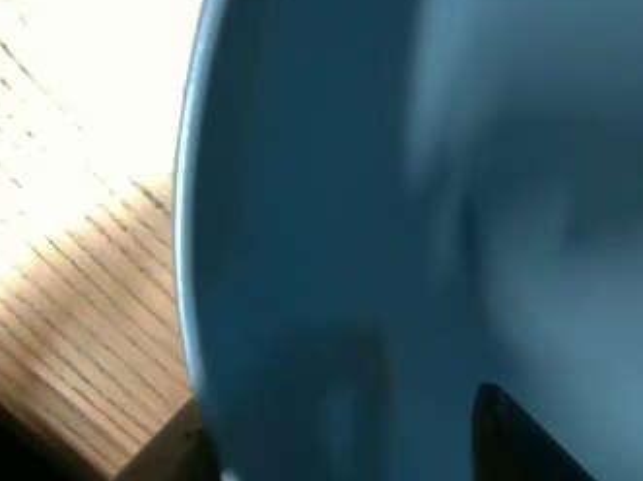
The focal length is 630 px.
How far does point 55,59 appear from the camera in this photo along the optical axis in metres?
0.138

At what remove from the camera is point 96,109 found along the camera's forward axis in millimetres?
142

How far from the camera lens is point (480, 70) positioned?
0.110m

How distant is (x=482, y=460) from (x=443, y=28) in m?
0.067

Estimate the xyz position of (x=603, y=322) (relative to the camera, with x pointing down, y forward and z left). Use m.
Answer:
(0.018, 0.133, -0.060)

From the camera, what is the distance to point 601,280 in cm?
13.0

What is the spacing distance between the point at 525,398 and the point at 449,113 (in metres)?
0.064

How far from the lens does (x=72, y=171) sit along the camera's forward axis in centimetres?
15.0

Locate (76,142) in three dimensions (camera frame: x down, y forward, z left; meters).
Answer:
(-0.023, 0.147, 0.056)

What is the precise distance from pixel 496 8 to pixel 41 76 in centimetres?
9.8

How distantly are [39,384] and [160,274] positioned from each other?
0.056 metres

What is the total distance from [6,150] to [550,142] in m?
0.122

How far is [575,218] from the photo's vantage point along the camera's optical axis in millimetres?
125

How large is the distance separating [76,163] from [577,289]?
0.116 metres

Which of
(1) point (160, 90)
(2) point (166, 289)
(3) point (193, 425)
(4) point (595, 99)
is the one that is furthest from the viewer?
(2) point (166, 289)

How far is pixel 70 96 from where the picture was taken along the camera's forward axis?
14.1 cm

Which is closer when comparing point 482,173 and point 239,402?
point 239,402

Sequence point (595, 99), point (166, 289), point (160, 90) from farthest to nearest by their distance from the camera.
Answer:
1. point (166, 289)
2. point (160, 90)
3. point (595, 99)

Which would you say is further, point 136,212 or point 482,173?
point 136,212

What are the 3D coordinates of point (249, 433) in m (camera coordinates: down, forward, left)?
(0.026, 0.088, 0.010)

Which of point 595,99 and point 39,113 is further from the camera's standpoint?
point 39,113

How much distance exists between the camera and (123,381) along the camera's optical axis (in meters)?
0.180

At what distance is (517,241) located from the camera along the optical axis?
0.126 meters
